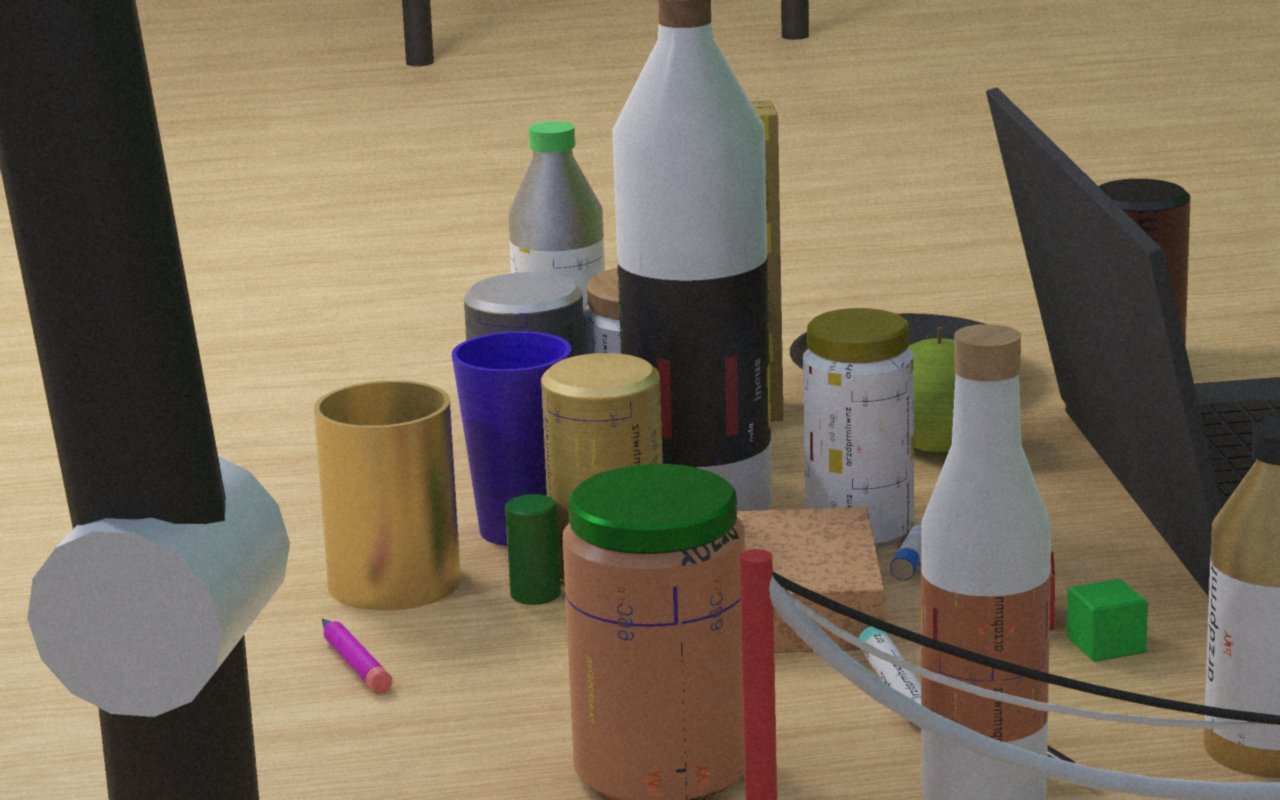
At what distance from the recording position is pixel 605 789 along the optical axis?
1364 mm

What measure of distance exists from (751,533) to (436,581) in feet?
0.59

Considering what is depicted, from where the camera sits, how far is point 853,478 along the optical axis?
1624 mm

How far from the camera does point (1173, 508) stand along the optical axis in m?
1.59

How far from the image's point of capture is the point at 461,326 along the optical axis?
2049 millimetres

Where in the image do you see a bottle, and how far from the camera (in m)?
(985, 578), 1.298 m

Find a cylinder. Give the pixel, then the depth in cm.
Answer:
(533, 549), 157.5 cm

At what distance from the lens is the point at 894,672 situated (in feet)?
4.78

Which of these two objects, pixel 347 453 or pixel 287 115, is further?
pixel 287 115

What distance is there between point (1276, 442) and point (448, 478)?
48.0cm

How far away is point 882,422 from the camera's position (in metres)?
1.61

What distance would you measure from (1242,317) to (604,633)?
825 millimetres

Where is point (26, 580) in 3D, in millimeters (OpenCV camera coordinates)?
(-355, 104, 1645)

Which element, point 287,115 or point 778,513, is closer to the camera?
point 778,513

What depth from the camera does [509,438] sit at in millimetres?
1636

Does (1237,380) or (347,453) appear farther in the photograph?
(1237,380)

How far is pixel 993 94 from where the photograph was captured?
1.75 m

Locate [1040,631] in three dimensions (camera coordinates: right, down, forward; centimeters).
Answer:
(18.6, 10.7, 131.9)

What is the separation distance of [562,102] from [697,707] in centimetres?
138.0
